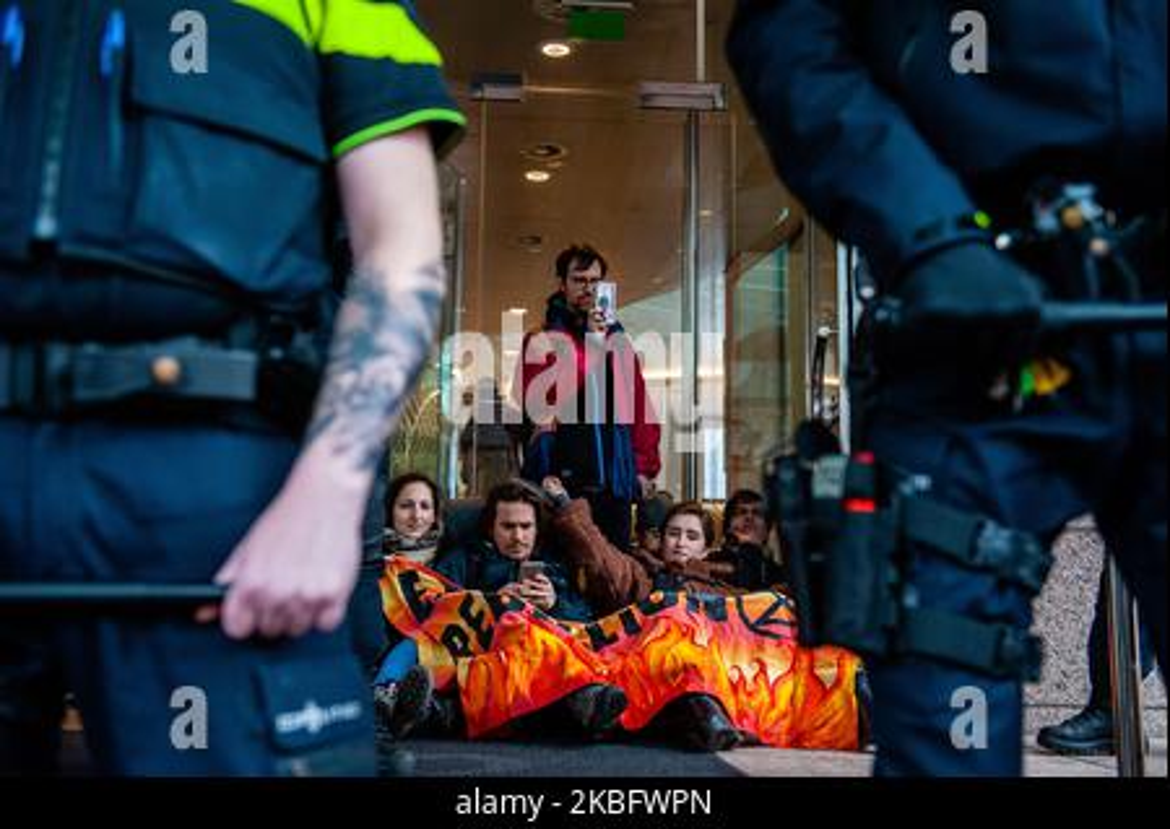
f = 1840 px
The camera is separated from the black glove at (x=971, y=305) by 7.0 ft.
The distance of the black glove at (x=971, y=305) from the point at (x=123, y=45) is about 3.4 ft.
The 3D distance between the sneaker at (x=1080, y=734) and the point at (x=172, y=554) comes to 9.5 ft.
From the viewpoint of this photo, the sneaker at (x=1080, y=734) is 14.5 ft away.
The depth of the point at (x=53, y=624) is 6.8 ft.
